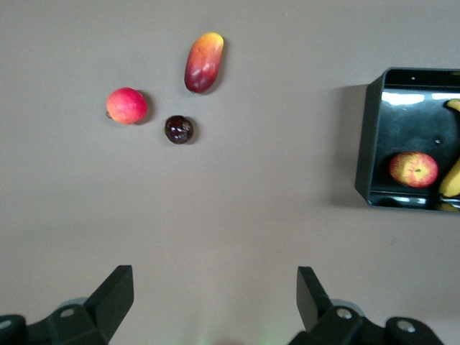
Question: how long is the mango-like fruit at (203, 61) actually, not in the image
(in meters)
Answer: 0.114

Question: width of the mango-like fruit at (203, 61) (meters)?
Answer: 0.063

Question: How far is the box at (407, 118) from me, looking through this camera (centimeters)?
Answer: 55.9

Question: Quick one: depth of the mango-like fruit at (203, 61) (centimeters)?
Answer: 53.6

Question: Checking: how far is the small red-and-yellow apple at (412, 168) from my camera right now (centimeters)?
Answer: 51.0

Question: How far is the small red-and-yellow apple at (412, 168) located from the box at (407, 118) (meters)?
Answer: 0.117

